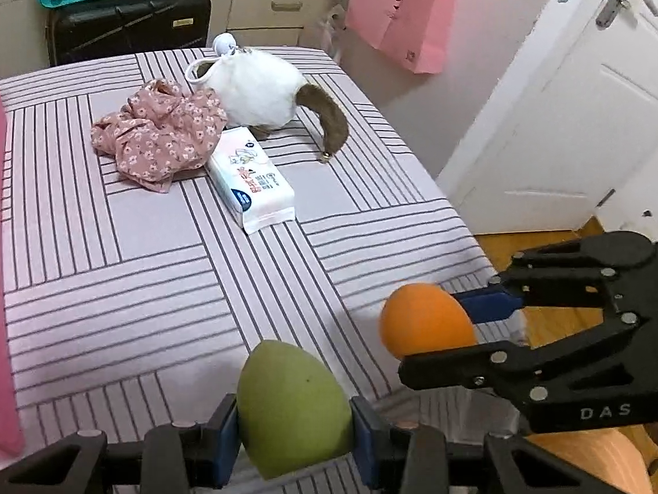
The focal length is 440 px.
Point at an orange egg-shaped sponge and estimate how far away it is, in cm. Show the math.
Position in the image: (420, 320)
Edge pixels: (418, 282), (430, 351)
Size in the image = sqrt((430 - 418)**2 + (351 - 282)**2) = 70 px
Real size ~ 3.3 cm
Depth = focal length * real size / size in the image = 440 * 3.3 / 70 = 20.7 cm
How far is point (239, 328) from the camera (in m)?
0.255
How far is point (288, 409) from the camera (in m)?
0.130
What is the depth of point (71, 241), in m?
0.255
